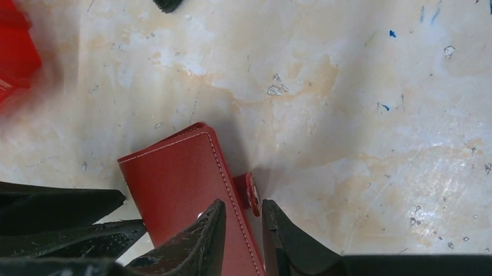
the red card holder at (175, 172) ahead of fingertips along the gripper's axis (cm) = 2.9
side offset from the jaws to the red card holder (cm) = left 4.2
